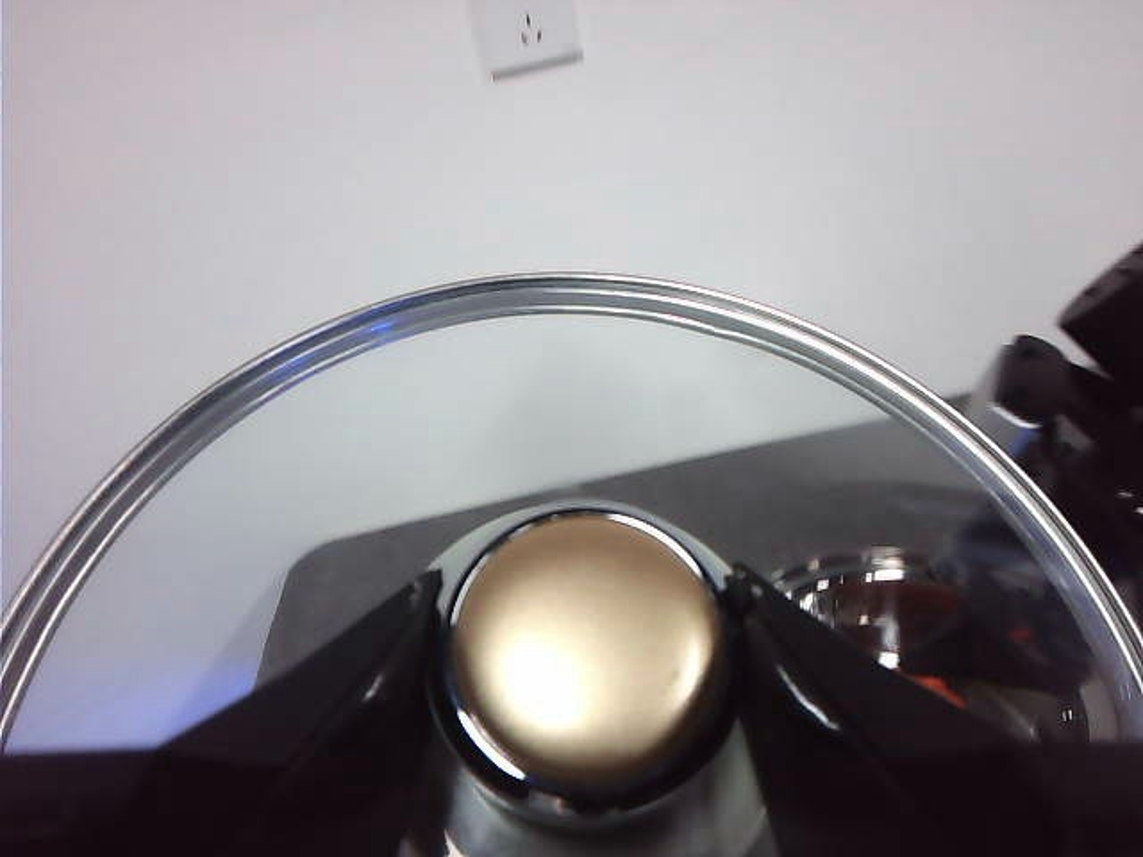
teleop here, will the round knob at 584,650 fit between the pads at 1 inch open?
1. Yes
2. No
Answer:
2
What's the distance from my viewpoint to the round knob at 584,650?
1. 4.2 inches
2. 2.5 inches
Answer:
1
